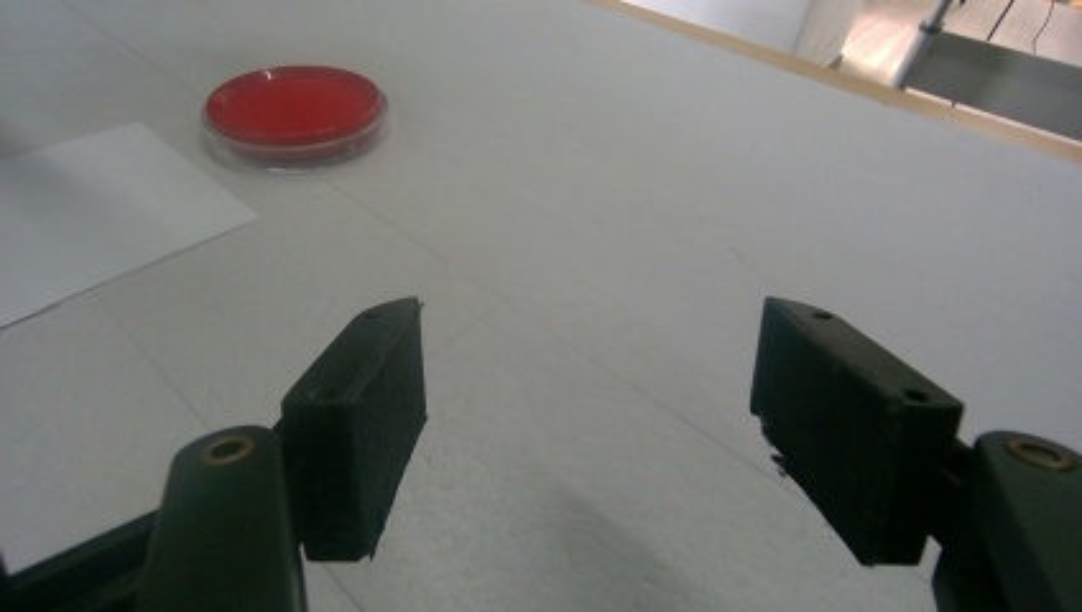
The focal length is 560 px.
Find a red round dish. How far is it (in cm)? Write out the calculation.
Position in the image: (292, 113)
Edge pixels: (205, 116), (384, 116)
Size in the image = 384 − 205 = 179 px
True size ≈ 7.4 cm
Depth = focal length × true size ÷ size in the image = 560 × 7.4 ÷ 179 = 23.2 cm
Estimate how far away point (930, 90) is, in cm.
140.1
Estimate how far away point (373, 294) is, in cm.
18.6
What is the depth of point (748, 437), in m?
0.157
